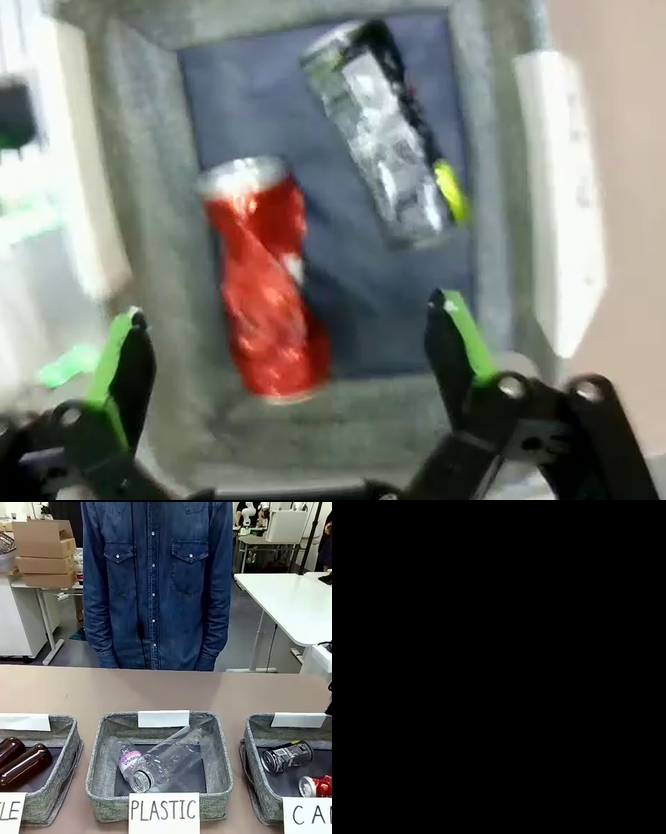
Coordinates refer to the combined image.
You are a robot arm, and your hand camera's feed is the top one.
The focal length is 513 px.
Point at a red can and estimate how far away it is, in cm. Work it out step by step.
Pixel: (264, 285)
Edges: (221, 286), (303, 271)
Size in the image = sqrt((303 - 221)^2 + (286 - 271)^2) = 83 px
Actual size ≈ 4.6 cm
Distance = focal length * actual size / size in the image = 513 * 4.6 / 83 = 28.4 cm
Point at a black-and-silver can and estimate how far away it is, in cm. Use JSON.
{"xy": [379, 129], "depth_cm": 25.0}
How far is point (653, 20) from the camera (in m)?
0.246
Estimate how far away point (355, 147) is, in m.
0.255
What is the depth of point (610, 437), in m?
0.074
